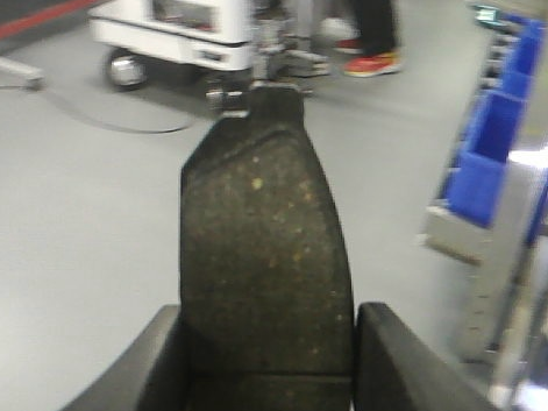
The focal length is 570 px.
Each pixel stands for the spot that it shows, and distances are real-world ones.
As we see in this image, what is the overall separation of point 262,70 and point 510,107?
113.0 cm

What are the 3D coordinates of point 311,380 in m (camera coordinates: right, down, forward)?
(0.007, 0.034, 0.111)

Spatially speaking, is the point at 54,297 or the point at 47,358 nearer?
the point at 47,358

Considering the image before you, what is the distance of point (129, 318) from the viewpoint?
4.764 feet

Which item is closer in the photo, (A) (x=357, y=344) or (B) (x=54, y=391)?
(A) (x=357, y=344)

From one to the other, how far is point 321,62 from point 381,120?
0.494m

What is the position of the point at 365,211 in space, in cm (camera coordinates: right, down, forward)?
(29.7, 1.9, 185.8)

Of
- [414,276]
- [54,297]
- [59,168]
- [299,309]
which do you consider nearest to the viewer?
[299,309]

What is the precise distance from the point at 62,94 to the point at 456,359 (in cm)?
191.0

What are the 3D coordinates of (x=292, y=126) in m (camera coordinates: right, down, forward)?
(0.004, -0.016, 0.117)

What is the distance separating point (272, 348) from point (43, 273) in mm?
1611

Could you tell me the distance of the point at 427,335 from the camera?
144.3 cm

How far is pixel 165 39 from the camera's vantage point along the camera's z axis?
7.287 ft

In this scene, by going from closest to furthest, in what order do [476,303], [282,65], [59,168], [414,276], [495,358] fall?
[476,303]
[495,358]
[414,276]
[59,168]
[282,65]

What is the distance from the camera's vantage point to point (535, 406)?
0.707 meters

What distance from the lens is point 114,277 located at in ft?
5.150

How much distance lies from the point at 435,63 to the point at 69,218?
1934 millimetres

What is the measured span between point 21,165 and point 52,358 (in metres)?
0.896

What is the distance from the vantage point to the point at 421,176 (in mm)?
2028

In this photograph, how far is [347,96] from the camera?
2.531 meters

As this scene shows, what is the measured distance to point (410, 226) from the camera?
5.892 feet

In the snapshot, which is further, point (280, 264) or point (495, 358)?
point (495, 358)

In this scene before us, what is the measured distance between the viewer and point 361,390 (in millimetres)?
107
